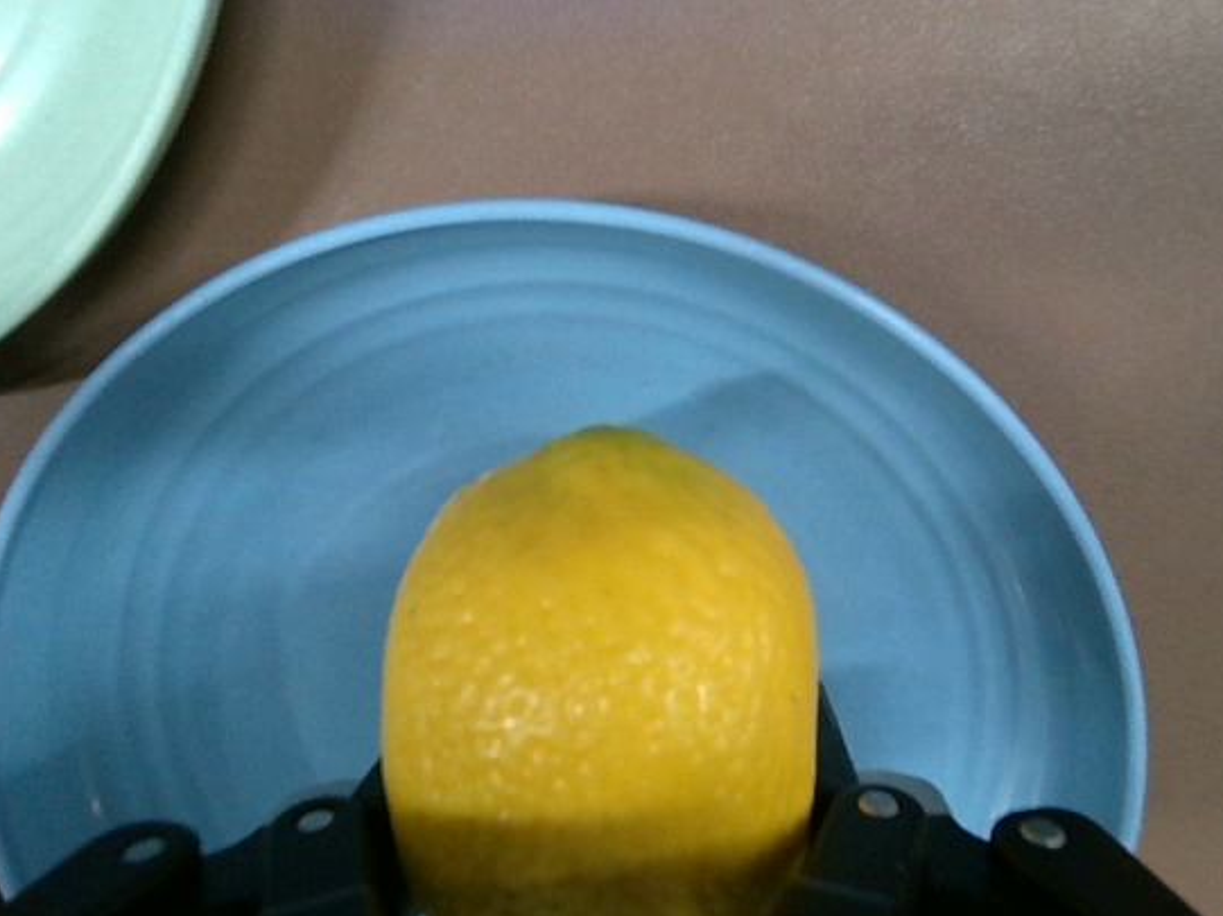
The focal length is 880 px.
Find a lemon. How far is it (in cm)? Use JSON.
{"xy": [600, 677], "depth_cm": 10.1}
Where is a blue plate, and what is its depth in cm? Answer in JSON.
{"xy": [209, 525], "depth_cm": 15.1}
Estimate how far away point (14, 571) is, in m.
0.141
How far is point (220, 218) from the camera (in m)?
0.147
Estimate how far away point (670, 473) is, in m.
0.120
